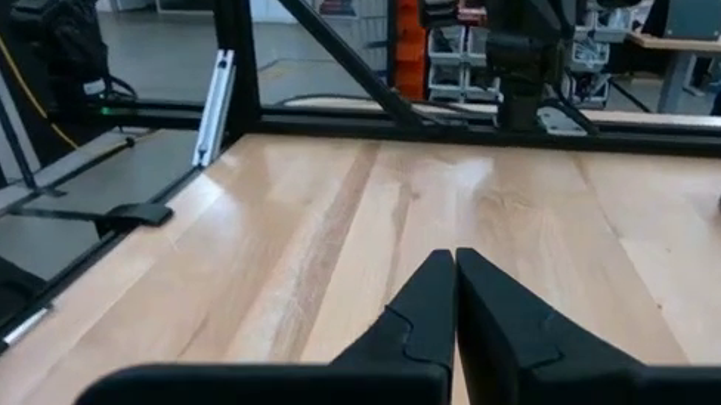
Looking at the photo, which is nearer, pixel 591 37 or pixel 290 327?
pixel 290 327

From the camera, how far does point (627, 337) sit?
0.972ft

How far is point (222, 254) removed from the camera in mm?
395

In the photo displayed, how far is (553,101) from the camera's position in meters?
0.579

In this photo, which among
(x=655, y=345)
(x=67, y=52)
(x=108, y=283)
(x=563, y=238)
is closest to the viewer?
(x=655, y=345)

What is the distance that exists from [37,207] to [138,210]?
2201 mm

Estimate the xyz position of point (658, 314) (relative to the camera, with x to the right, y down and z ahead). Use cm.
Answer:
(20.5, 7.7, 31.4)

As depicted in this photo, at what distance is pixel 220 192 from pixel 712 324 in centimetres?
42.9

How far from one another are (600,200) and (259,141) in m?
0.411

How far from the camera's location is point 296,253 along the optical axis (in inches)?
15.51

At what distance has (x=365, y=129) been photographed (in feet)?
2.038

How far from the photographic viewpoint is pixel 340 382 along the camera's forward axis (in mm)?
36

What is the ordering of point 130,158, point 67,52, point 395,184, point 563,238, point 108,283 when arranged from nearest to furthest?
point 108,283, point 563,238, point 395,184, point 67,52, point 130,158

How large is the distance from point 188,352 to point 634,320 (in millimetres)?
288

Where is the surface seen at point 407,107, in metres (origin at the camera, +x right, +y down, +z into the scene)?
(0.060, -0.121, 0.606)

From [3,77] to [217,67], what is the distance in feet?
7.581

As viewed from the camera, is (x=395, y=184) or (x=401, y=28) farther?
(x=401, y=28)

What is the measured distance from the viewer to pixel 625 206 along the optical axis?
0.452 m

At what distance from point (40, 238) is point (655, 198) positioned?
2.219 m

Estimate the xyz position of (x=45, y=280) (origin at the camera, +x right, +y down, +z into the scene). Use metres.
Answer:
(-0.225, 0.055, 0.366)

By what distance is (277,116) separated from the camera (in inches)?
25.99

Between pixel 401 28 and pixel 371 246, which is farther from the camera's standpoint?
pixel 401 28

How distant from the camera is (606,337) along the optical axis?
0.975ft
